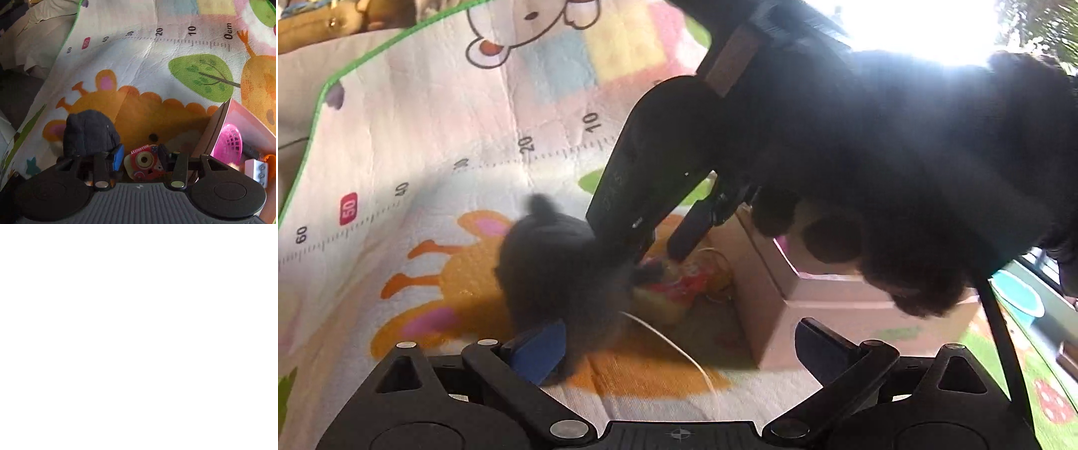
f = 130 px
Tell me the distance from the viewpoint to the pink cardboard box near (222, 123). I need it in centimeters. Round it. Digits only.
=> 13
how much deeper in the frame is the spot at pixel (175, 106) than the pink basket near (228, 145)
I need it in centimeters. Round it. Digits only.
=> 6
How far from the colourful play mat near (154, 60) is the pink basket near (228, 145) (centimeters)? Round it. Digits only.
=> 23
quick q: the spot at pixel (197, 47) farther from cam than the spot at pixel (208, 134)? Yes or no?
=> yes
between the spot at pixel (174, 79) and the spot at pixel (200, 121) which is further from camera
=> spot at pixel (174, 79)
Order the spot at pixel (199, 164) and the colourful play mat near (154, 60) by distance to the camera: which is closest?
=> spot at pixel (199, 164)
